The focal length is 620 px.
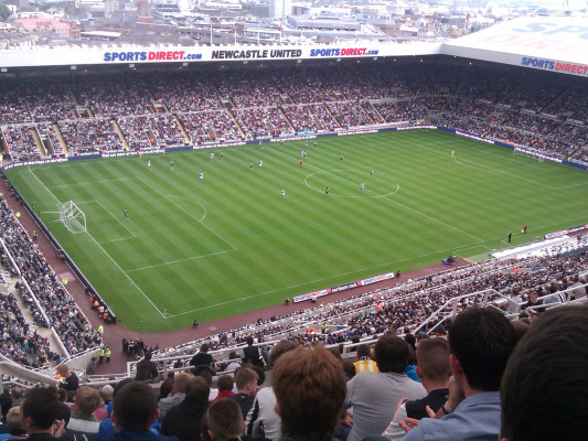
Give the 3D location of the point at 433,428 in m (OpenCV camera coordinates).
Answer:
(0.72, 1.08, 3.22)

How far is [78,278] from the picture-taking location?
119 ft

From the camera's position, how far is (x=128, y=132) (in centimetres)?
6433

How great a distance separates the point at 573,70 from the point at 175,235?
161ft

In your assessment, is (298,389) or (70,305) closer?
(298,389)

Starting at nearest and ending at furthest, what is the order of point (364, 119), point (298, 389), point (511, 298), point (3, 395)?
point (298, 389) < point (3, 395) < point (511, 298) < point (364, 119)

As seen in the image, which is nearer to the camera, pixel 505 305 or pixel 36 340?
pixel 505 305

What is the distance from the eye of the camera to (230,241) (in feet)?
137

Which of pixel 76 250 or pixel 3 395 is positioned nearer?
pixel 3 395

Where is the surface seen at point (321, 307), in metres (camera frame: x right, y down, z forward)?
(1.48, 4.65, 33.40)

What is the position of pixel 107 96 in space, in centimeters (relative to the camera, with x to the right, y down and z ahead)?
(-2057, -1369, 6878)

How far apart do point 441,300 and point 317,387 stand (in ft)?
77.7

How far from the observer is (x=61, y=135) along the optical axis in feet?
202

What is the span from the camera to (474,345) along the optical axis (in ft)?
12.0

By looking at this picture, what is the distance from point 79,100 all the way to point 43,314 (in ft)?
140

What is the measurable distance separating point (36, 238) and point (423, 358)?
39.6 meters

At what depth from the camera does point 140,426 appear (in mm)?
5463

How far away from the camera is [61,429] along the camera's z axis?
21.5 ft

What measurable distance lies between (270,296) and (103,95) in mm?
42823

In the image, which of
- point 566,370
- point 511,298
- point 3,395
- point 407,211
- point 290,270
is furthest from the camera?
point 407,211

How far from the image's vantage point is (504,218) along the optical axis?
159 feet

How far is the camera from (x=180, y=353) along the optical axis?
25709 mm

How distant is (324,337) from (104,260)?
20.5m
